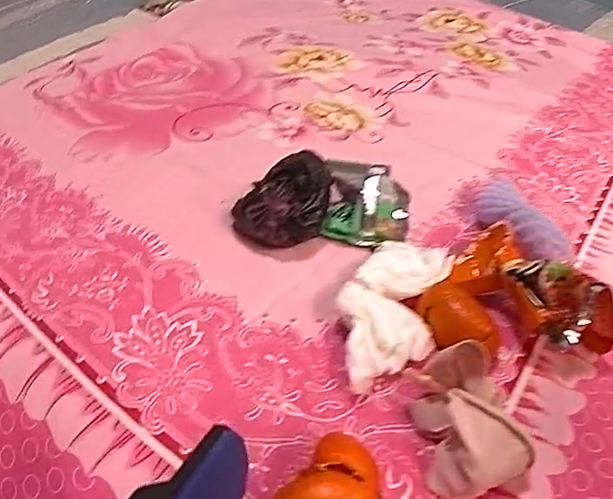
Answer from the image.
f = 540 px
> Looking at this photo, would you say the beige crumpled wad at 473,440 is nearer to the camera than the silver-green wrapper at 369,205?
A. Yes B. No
A. Yes
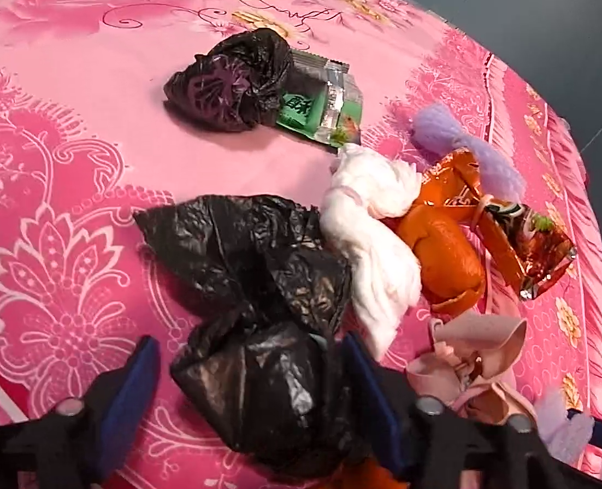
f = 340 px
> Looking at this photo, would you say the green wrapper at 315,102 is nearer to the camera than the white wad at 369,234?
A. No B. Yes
A. No
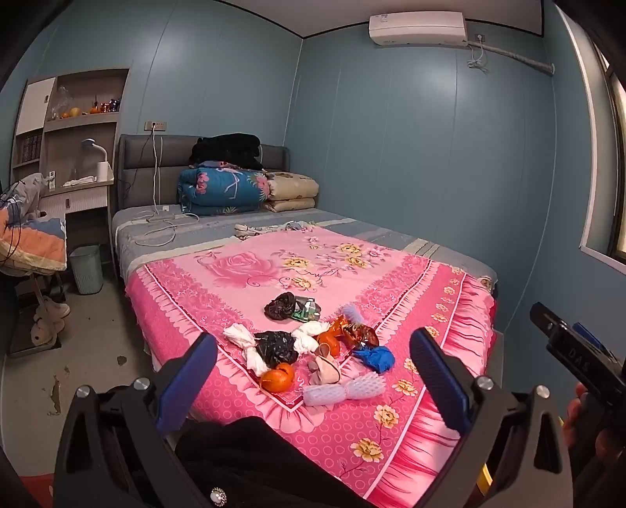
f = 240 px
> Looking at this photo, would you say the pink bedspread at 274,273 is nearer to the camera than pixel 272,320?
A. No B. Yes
A. No
